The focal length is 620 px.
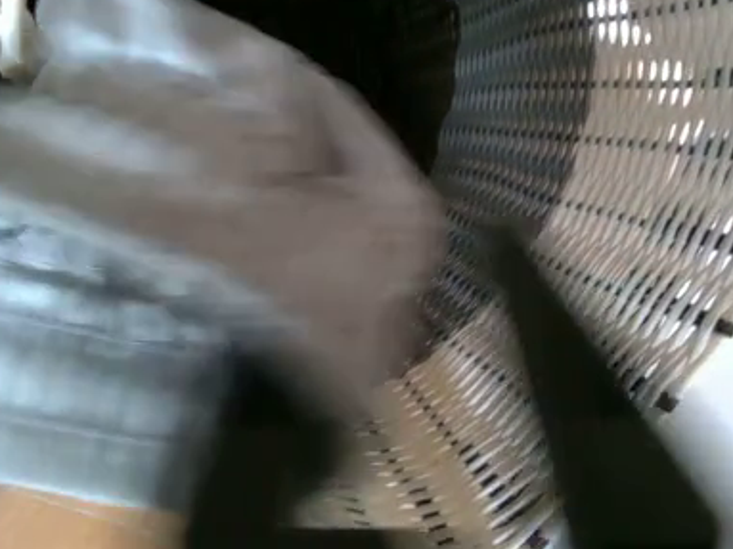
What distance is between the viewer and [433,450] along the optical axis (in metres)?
0.349

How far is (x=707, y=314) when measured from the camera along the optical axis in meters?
0.293

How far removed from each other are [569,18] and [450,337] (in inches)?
8.25

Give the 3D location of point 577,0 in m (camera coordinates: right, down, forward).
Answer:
(0.124, -0.161, 0.360)

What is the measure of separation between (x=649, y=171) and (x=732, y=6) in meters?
0.087

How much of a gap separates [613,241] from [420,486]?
0.172 m

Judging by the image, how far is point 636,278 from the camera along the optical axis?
0.332m

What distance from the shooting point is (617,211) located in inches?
13.80

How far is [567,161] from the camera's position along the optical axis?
38.6 cm

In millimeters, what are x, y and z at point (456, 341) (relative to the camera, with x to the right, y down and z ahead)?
(57, 43, 400)

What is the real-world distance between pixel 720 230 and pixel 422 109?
0.290 metres

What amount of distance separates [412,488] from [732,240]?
0.661ft

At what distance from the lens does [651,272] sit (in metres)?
0.326

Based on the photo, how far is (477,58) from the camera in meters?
0.458

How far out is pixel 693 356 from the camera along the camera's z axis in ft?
0.955

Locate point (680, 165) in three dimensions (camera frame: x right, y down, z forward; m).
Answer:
(0.162, -0.057, 0.320)

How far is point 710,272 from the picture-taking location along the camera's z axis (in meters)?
0.299

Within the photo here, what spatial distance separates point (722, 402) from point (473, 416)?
52.5 cm
